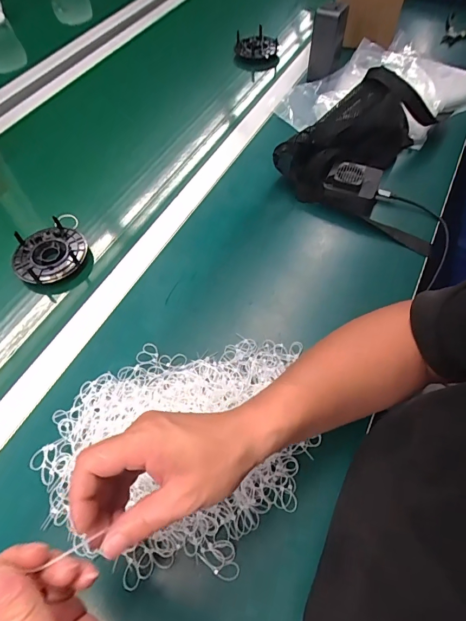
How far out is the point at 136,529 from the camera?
25.2cm

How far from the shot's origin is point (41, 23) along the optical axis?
1098mm

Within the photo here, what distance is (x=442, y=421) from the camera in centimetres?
26.9

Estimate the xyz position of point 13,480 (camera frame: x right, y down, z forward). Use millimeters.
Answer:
(-232, 181, 406)

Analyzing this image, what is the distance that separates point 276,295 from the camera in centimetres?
52.6

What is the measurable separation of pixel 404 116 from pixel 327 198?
201mm

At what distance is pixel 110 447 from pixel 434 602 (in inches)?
8.40

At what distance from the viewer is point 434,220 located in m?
0.583

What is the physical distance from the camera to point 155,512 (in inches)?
9.98

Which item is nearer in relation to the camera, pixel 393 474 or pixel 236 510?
pixel 393 474

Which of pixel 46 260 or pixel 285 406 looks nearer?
pixel 285 406

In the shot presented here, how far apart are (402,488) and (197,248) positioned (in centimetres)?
38.4

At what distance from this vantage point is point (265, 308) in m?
0.508

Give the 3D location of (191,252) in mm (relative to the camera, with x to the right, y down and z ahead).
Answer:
(-59, -81, 536)

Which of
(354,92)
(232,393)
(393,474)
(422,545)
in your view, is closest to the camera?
(422,545)

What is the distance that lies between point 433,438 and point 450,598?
0.093 meters

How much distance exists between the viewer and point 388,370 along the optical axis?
1.115 ft

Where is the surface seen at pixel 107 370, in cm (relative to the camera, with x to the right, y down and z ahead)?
(-15.2, 7.3, 46.1)

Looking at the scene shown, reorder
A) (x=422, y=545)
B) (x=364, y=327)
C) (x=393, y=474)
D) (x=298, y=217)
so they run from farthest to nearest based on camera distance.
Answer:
(x=298, y=217), (x=364, y=327), (x=393, y=474), (x=422, y=545)

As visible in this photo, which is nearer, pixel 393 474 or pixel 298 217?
pixel 393 474

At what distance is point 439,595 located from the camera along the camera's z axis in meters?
0.218

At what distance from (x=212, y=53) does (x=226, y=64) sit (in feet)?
0.117

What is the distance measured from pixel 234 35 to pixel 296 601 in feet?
2.898
